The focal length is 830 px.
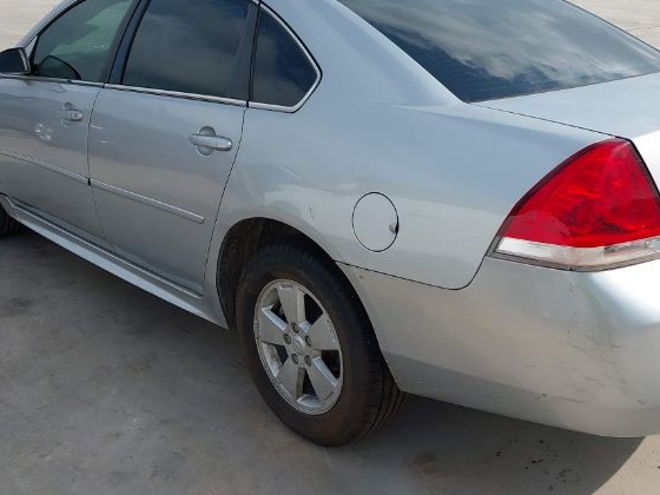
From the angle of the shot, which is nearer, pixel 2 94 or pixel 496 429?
pixel 496 429

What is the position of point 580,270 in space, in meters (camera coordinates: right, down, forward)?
(0.62, 0.06, 2.03)

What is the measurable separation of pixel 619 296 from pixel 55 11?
3220 mm

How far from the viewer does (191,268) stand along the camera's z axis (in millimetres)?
3228

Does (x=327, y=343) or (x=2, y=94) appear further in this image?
(x=2, y=94)

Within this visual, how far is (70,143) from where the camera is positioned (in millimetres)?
3779

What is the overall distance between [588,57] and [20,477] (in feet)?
7.86

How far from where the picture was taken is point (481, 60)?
2.66 meters

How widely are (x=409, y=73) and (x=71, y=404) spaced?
1791mm

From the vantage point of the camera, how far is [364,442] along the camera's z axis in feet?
9.59

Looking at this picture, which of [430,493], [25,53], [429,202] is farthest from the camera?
[25,53]

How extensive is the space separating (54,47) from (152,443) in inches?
84.2

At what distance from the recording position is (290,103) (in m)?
2.74

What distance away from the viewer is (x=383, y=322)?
2451 mm

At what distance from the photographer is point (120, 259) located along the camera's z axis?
12.2 ft

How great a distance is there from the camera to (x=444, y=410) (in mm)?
3106

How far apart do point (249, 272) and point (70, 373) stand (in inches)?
41.1

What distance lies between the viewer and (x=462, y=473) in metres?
2.73

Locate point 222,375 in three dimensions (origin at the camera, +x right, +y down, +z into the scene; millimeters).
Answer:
(-429, 511, 3429)

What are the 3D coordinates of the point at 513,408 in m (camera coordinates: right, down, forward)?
(0.51, 0.45, 2.32)

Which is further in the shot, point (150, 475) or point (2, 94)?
point (2, 94)

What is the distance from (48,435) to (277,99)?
142 centimetres

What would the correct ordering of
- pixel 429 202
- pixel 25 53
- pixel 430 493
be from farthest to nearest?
pixel 25 53 > pixel 430 493 > pixel 429 202
